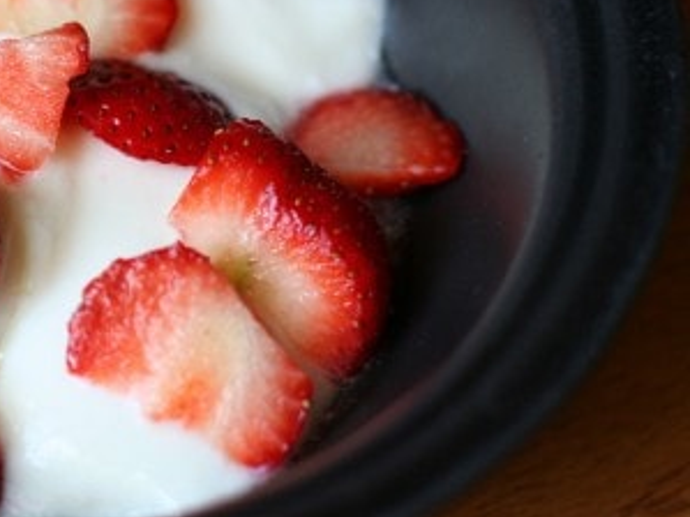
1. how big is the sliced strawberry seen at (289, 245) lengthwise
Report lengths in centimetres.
3.3 cm.
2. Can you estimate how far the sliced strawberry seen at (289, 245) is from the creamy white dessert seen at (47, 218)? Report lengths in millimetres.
32 mm.
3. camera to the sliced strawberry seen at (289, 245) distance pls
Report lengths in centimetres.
36.0 cm.
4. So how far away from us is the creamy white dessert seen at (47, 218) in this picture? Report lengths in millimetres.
369 mm.
